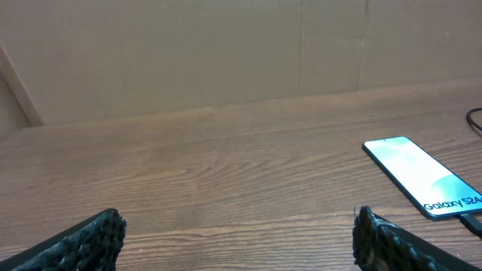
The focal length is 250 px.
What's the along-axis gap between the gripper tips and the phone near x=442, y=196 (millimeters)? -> 159 millimeters.
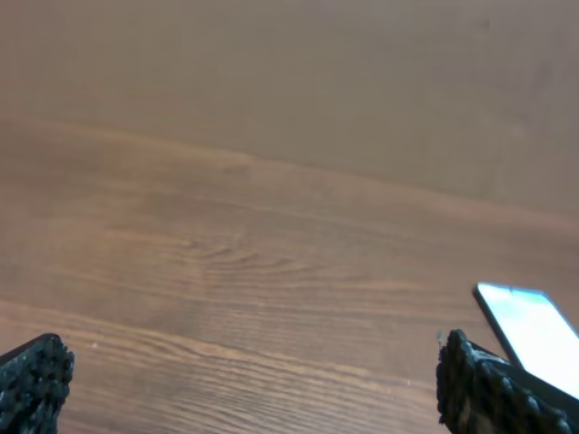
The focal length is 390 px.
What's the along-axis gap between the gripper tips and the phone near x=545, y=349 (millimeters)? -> 180 millimeters.
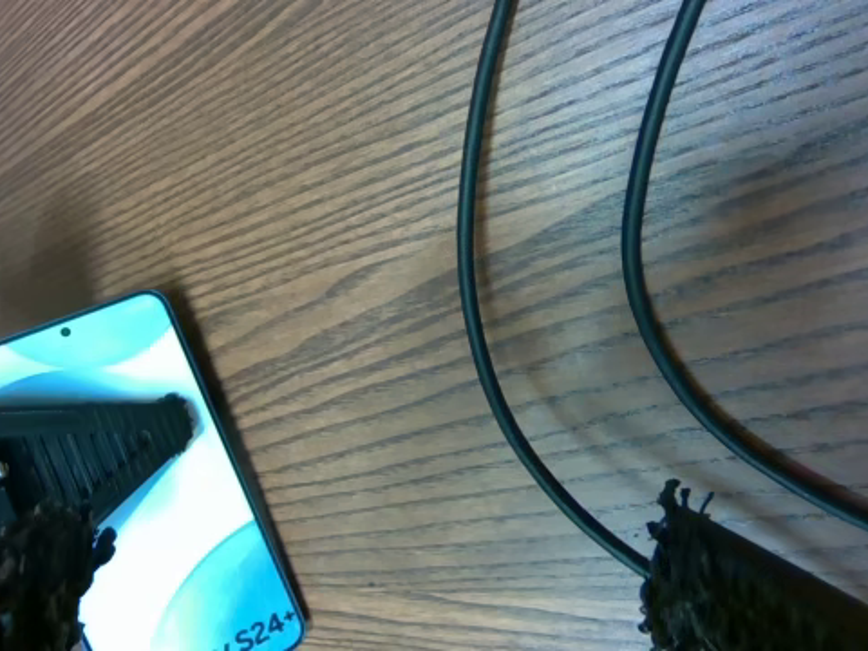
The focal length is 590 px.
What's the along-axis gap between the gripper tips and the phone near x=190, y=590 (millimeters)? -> 103 millimeters.
